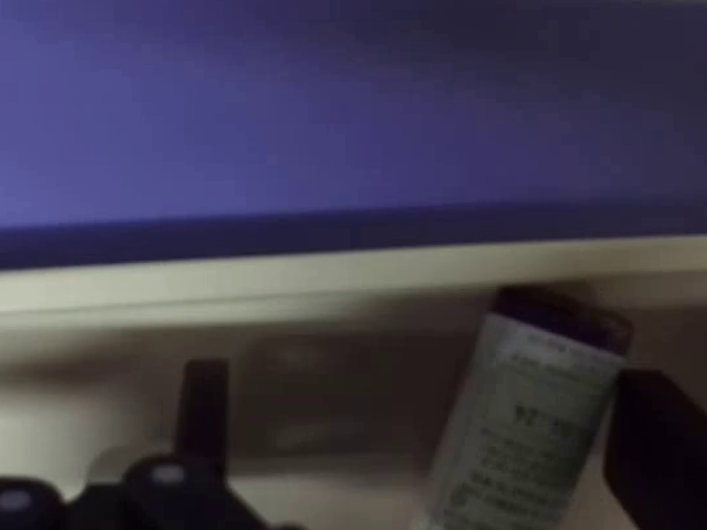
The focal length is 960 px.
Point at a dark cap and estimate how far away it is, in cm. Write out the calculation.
Position in the image: (563, 319)
Opposite edges: (497, 293), (631, 338)
Size in the image = √((631 - 497)² + (338 - 293)²) = 141 px
True size ≈ 2.4 cm
Depth = focal length · true size / size in the image = 960 · 2.4 / 141 = 16.3 cm
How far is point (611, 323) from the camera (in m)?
0.162
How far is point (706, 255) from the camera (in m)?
0.161
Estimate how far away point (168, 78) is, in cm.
16.8
